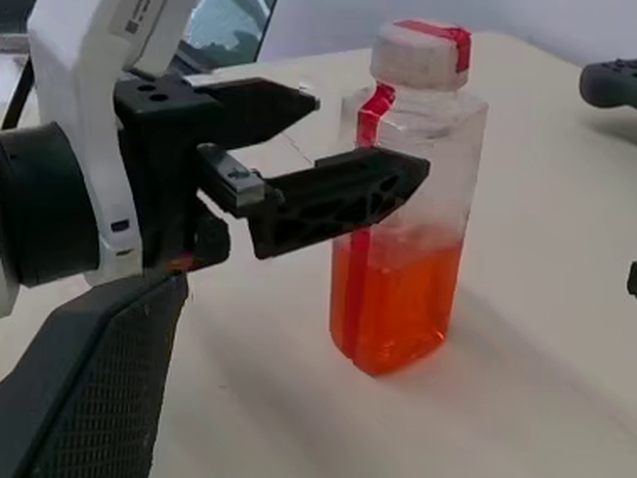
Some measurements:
The cap has a width of 1.5 inches.
The cap has a depth from the camera of 10.1 inches.
Along the camera's viewing axis, the bottle is 11.6 inches out.
The cap near [417, 54] and the bottle near [395, 266] sit about 3.6 inches from each other.
